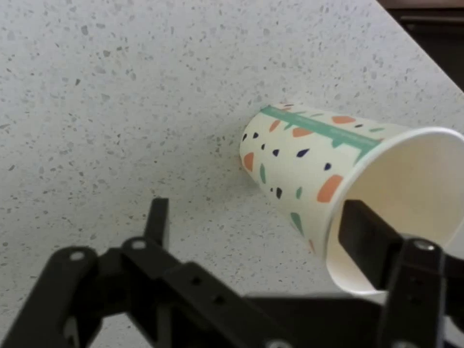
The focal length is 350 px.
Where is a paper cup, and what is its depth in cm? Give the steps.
Location: (324, 157)
Opposite edges: (292, 225), (413, 129)
Span in pixels = √((413 − 292)² + (225 − 129)²) = 154 px
Real span ≈ 6.9 cm
Distance from the camera = focal length × real span ÷ span in pixels = 350 × 6.9 ÷ 154 = 15.7 cm
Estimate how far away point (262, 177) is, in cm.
21.4
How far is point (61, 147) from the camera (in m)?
0.21
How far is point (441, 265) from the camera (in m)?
0.11
